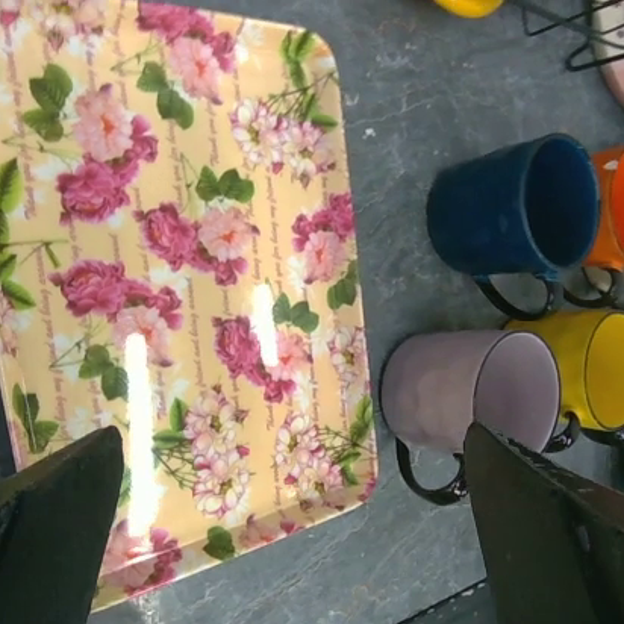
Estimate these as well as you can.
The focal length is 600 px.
To make the lilac mug at (447, 380)'s bounding box enclose the yellow mug at (595, 343) as well, do you extend it on the left or right side?
Right
Which direction, right or left in the image, do you nudge the lilac mug at (447, 380) to move it nearer the yellow mug at (595, 343)?
Right
If this photo were flipped left-to-right, on which side would the tray at (150, 149) appear, left or right?
Right
